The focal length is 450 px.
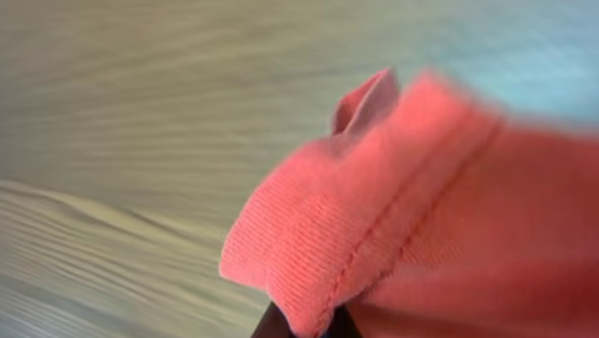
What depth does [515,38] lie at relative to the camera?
192 millimetres

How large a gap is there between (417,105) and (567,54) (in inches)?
2.54

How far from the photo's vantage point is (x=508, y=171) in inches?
7.13

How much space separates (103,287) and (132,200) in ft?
0.212

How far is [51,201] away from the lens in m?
0.328

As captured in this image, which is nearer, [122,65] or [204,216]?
[204,216]

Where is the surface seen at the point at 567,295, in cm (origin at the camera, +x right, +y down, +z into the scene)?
(10.0, 4.7, 16.6)

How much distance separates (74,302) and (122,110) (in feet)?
0.460

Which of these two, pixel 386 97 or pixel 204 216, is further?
pixel 204 216

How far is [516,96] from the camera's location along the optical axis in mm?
192

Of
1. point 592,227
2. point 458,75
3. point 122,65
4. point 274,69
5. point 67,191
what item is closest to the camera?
point 592,227

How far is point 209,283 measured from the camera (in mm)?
266

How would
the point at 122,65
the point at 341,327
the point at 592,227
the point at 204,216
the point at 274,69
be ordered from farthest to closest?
the point at 122,65, the point at 204,216, the point at 274,69, the point at 592,227, the point at 341,327

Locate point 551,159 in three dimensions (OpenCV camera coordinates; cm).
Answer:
(10.1, -0.4, 17.7)

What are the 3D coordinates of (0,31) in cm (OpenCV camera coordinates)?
(-23.9, -11.0, 35.6)

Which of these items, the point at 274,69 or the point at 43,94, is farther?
the point at 43,94

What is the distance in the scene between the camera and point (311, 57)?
0.772 feet

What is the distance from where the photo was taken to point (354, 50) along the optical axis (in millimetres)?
225

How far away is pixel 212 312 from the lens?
0.265 meters

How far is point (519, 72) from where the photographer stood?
19.1cm

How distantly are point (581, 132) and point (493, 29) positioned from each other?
0.057 metres

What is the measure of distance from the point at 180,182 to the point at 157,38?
3.66 inches

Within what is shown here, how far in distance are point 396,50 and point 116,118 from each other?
0.620 feet
